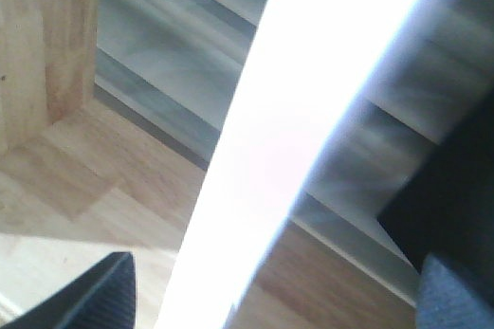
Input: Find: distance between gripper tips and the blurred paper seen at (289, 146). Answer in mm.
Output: 39 mm
